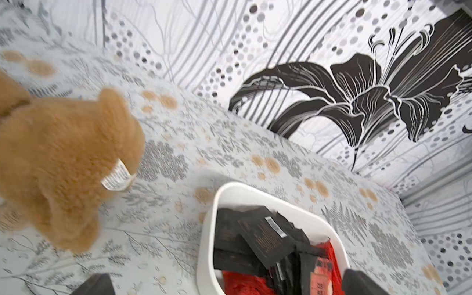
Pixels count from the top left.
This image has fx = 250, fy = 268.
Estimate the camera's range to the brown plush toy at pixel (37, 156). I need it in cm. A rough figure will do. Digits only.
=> 21
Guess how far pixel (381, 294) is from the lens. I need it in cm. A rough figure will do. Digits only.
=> 8
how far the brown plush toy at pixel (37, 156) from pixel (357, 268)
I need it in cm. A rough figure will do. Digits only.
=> 58
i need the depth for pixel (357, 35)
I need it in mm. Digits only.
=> 525
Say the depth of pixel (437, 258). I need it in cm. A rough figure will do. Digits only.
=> 73
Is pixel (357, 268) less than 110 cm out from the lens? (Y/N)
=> Y
